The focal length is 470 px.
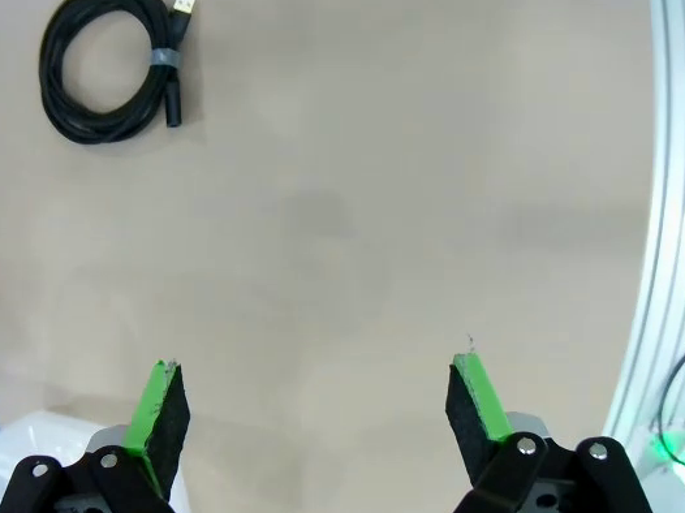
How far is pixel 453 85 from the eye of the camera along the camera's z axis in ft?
0.924

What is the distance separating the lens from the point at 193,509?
0.394 meters

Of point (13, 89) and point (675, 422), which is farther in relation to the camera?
point (675, 422)

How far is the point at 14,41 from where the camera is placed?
0.300 meters

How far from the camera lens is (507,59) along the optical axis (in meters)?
0.274

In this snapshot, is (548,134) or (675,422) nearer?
(548,134)

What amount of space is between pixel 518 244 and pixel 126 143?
285 mm

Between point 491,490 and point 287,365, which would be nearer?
point 491,490

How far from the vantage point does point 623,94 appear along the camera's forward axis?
26.9cm

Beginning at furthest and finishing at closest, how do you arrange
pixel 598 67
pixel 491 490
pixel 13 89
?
1. pixel 13 89
2. pixel 598 67
3. pixel 491 490

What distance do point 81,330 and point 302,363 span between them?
19.4cm

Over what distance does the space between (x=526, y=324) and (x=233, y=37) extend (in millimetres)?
282

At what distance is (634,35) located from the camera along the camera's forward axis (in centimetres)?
25.7

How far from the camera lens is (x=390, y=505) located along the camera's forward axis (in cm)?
36.6

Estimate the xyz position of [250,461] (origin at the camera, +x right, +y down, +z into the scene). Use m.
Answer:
(-0.076, 0.174, 0.369)

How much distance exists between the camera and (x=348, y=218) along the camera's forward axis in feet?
1.016

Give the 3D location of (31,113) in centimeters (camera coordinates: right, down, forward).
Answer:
(-25.2, -11.6, 31.4)

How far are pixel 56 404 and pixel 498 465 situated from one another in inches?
17.20

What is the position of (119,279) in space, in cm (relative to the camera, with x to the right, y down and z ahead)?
(-17.4, 1.8, 34.0)

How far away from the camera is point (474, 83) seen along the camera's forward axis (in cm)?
28.0

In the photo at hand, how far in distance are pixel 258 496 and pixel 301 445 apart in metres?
0.077

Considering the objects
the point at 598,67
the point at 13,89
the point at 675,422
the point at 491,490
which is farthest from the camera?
the point at 675,422

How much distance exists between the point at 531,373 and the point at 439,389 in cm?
7.0
